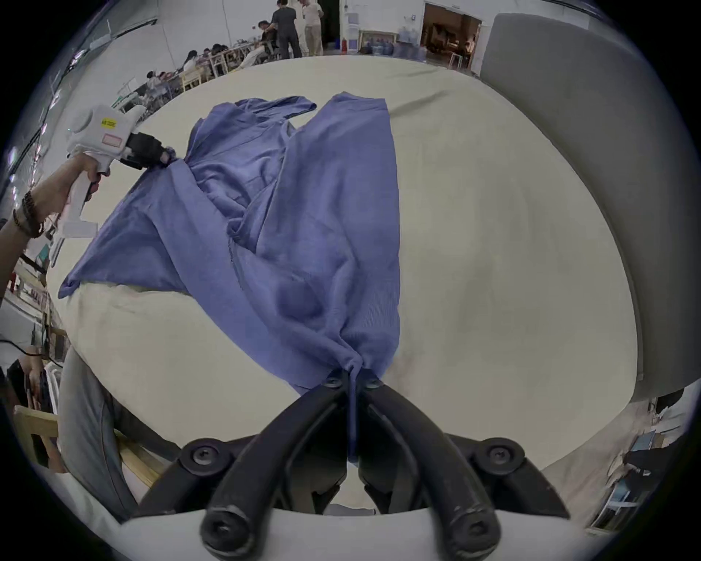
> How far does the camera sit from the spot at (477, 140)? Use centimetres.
25.2 centimetres
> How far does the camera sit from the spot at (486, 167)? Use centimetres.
22.0 centimetres
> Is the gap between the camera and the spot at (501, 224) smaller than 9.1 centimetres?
nope
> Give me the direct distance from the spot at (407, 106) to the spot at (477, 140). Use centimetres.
14.9 centimetres
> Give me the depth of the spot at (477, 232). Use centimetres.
18.1 centimetres
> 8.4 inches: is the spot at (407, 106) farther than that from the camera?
yep
